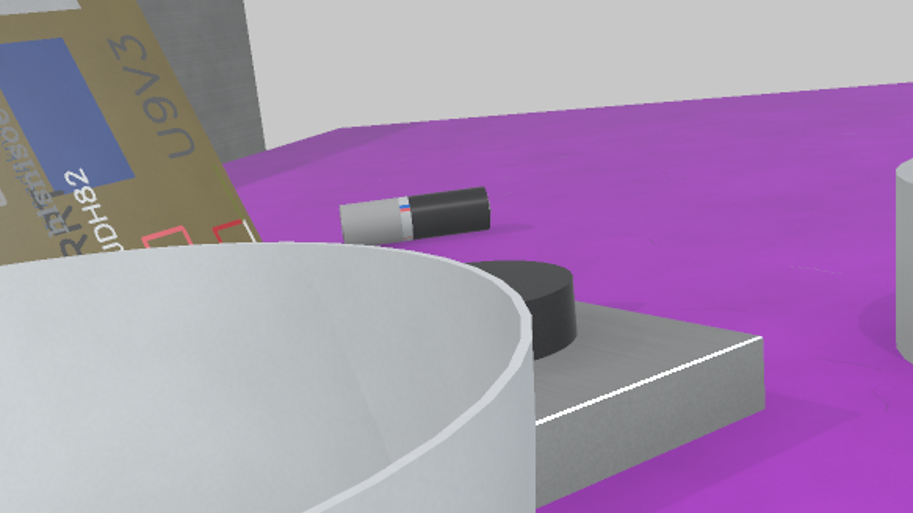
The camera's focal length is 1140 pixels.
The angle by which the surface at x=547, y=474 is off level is 90°.
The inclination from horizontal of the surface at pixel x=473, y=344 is 86°.
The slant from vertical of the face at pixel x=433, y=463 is 3°.
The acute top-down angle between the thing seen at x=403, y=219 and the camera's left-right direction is 8°.
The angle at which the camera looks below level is 12°.
